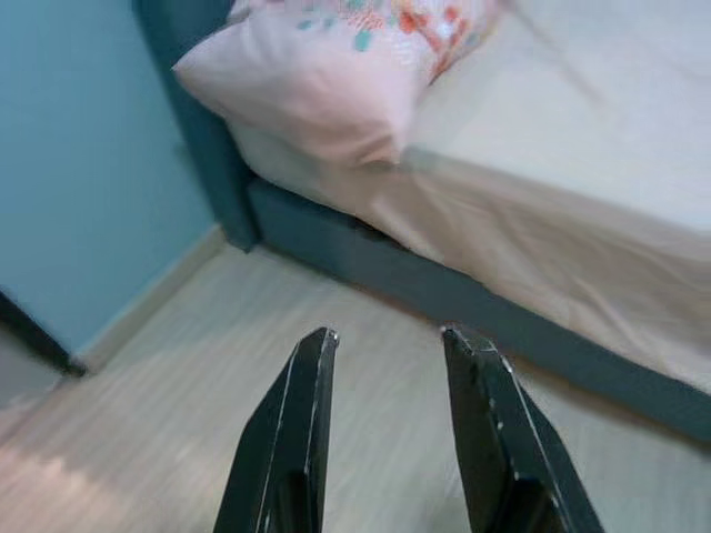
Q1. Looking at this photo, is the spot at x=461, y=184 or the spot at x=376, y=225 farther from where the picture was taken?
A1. spot at x=376, y=225

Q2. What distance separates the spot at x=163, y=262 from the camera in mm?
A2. 1029

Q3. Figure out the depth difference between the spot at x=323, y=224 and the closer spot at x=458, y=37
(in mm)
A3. 257

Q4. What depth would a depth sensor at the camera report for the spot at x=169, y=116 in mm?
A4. 877

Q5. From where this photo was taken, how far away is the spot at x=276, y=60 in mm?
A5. 632

